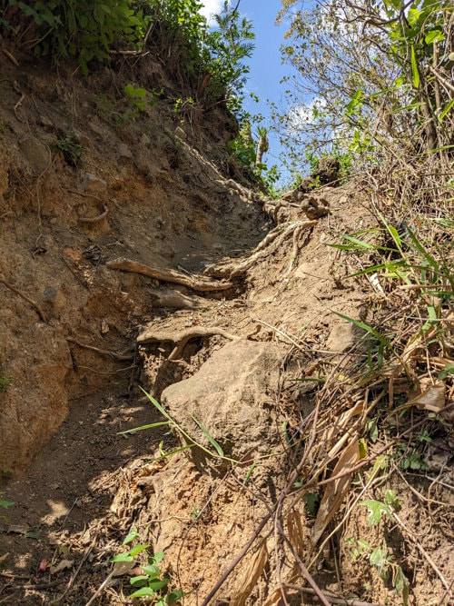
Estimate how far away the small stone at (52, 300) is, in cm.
342.2
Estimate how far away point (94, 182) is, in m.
4.211
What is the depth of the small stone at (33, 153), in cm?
387.9
